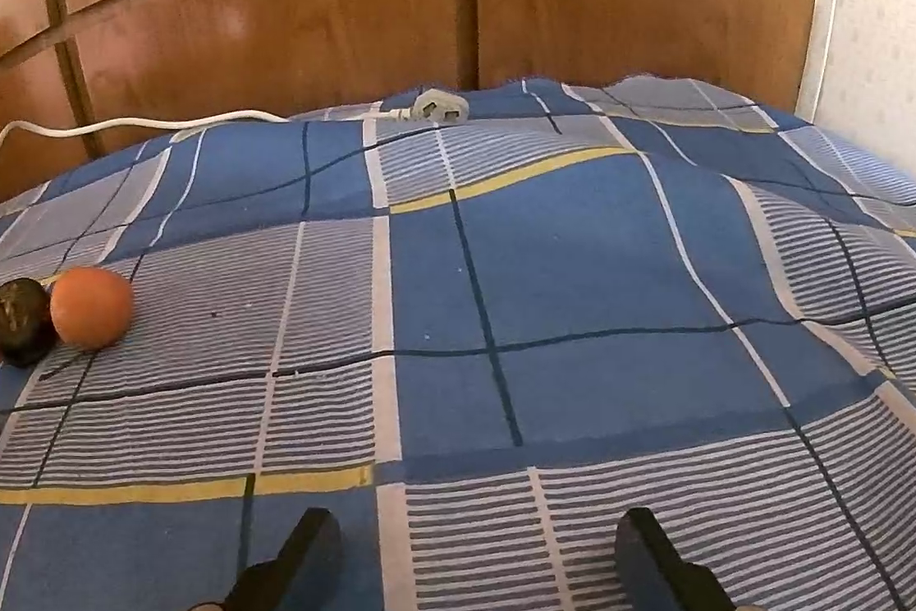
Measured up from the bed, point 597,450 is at 0.0 cm.
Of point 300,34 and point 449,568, point 300,34 is higher.
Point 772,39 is 9.1 cm above the bed.
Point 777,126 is 1.7 cm above the bed.
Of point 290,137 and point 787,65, point 290,137 is lower.
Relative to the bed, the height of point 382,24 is 7.8 cm.
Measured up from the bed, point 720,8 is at 11.2 cm.
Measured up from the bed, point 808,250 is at 1.9 cm.
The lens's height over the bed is 11.6 cm.
